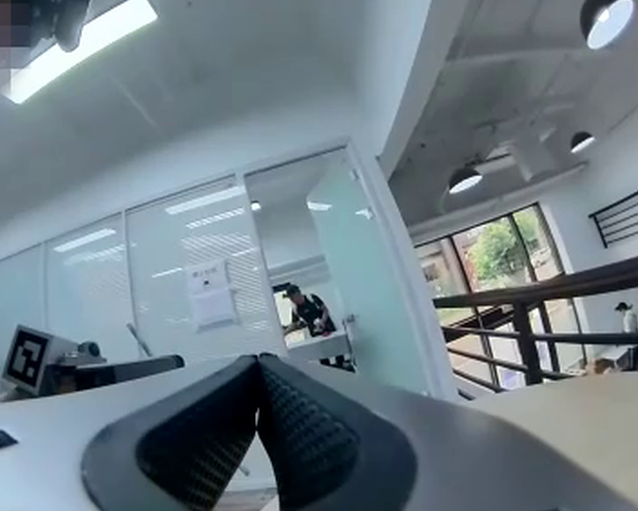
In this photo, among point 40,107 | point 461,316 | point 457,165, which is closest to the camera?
point 40,107

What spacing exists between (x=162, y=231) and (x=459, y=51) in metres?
3.788

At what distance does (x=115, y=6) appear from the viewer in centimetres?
78.5

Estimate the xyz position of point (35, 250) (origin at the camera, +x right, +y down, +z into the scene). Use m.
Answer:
(-2.682, 0.065, 1.797)

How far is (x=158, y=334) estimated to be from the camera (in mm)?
1763

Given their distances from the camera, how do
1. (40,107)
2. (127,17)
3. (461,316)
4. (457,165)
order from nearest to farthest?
(127,17), (40,107), (457,165), (461,316)

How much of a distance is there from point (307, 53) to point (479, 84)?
2735 mm

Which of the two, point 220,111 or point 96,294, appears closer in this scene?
point 96,294

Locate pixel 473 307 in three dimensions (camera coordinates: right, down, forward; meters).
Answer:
(0.894, 0.310, 1.547)

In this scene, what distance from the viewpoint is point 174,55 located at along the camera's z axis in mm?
1740

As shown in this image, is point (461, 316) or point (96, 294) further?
point (461, 316)

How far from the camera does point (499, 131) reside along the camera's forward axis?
4328 millimetres

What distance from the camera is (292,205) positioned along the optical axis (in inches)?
117.90

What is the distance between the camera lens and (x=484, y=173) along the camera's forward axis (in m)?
3.965

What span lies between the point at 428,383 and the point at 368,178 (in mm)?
1456

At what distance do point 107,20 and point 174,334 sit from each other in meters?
2.025

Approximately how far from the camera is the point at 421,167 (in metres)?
4.343

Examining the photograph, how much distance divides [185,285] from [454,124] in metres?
4.529

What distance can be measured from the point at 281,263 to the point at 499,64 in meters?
4.252

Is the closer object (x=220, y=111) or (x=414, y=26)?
(x=414, y=26)

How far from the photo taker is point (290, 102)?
2071 millimetres

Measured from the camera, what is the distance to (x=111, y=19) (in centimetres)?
82.6

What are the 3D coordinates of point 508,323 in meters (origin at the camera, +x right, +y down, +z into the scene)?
(3.662, 1.373, 4.991)
